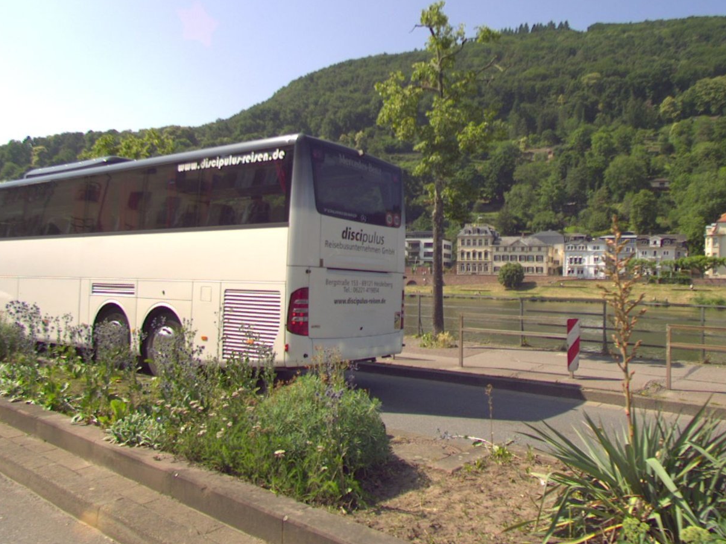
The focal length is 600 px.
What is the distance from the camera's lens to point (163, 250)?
905 cm

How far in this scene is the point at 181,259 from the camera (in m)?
8.80

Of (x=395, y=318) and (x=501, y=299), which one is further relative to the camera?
(x=501, y=299)

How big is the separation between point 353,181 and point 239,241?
2.13 metres

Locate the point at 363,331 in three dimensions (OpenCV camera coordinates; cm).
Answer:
(2, 77, 808)

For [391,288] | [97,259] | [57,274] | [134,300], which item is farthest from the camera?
[57,274]

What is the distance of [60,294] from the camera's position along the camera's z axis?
1077cm

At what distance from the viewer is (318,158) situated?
7.47 m

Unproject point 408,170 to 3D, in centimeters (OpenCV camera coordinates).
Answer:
(70, -151, 910)

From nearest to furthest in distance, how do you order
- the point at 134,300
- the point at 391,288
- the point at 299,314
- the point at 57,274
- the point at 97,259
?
the point at 299,314 < the point at 391,288 < the point at 134,300 < the point at 97,259 < the point at 57,274

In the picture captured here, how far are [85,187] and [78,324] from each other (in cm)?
232

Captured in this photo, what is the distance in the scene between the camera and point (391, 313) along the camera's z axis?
28.3 feet

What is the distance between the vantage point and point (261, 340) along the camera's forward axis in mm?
7757

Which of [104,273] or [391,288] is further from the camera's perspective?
[104,273]

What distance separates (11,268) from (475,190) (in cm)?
954

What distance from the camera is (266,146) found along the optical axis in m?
7.86

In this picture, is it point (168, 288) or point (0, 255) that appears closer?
point (168, 288)

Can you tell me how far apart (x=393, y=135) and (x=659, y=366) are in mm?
7138

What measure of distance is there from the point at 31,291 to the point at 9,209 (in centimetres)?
363

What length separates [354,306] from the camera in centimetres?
789

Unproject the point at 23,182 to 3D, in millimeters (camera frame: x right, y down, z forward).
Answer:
(-6483, -1673, 11737)

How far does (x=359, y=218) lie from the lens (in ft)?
26.2

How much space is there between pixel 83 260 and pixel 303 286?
5.01m
